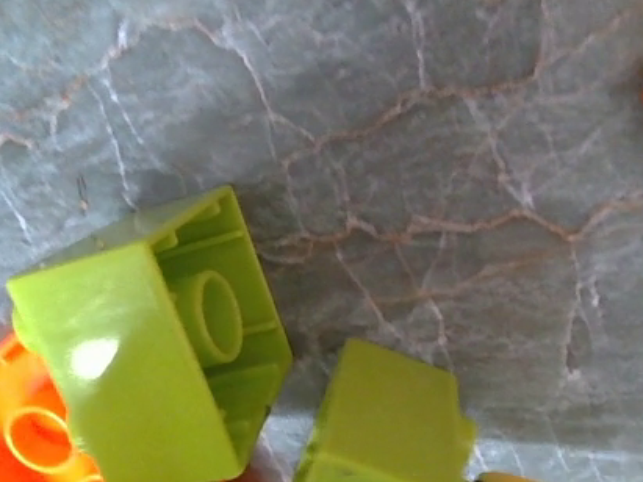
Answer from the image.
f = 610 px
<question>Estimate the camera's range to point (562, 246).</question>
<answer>0.091 m</answer>
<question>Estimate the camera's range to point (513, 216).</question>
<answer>0.091 m</answer>
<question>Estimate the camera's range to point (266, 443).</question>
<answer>0.110 m</answer>
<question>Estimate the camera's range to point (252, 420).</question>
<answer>0.079 m</answer>
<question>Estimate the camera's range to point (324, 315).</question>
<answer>0.101 m</answer>
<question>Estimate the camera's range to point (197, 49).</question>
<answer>0.091 m</answer>
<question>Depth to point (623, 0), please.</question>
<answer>0.080 m</answer>
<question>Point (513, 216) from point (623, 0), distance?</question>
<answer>0.032 m</answer>
